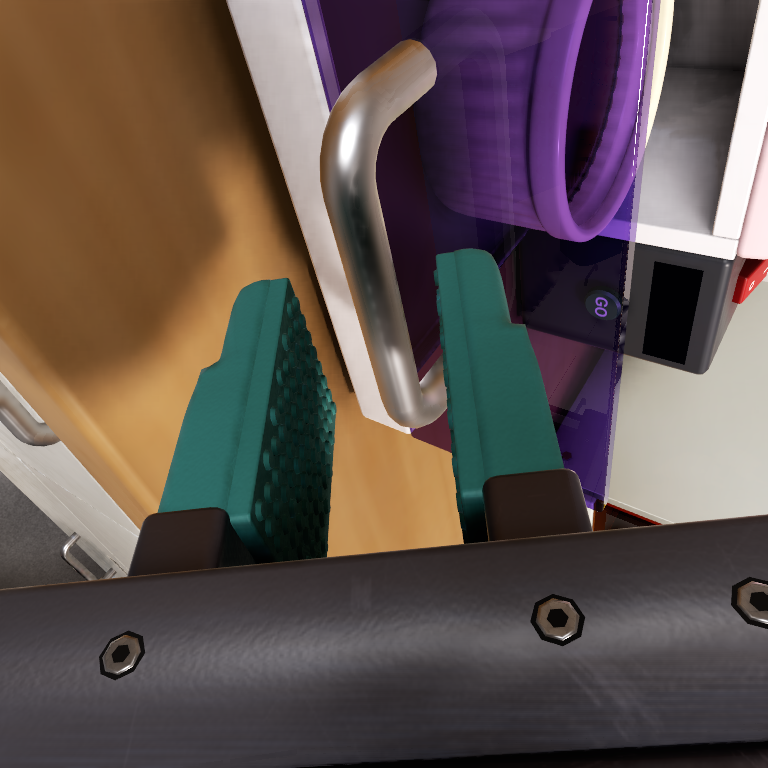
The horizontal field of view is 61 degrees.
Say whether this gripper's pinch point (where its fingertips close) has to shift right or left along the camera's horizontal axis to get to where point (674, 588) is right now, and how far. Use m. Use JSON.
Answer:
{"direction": "right", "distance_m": 0.028}

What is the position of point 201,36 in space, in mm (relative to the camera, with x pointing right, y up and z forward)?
(-41, 78, 147)

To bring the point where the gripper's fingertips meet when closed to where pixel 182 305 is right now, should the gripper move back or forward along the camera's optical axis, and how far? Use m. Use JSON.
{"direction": "forward", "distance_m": 0.034}

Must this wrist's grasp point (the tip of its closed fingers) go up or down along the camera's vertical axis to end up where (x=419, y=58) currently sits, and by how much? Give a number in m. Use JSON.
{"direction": "up", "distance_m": 0.050}

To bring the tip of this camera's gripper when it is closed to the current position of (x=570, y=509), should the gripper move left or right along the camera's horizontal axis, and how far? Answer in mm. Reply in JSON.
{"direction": "right", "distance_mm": 22}

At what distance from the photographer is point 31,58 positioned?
119mm

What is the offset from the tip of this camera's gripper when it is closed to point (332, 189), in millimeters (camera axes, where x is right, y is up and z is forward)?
(-8, 25, -17)

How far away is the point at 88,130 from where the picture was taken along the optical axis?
0.432 feet

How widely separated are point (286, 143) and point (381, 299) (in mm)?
55

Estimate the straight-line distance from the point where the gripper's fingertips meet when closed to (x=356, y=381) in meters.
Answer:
0.09

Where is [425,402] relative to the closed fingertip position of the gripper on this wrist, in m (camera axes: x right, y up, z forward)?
(0.011, -0.013, 0.030)

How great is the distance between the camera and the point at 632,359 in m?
0.52

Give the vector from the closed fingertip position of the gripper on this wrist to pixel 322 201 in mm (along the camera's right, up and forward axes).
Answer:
(-15, 38, 35)

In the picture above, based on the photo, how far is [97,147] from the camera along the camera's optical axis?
13.4cm

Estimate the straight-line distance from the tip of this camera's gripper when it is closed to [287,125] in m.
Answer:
0.06

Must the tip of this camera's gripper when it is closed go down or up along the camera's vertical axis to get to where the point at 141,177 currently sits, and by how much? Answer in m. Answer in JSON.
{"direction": "up", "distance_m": 0.037}

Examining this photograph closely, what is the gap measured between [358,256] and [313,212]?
0.05m

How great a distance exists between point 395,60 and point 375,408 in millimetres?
130

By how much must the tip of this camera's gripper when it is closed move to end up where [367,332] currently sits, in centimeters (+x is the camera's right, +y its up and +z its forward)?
(-0.3, 0.2, 0.8)

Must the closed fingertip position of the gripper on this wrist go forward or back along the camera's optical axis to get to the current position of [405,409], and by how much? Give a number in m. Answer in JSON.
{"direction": "forward", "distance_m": 0.024}
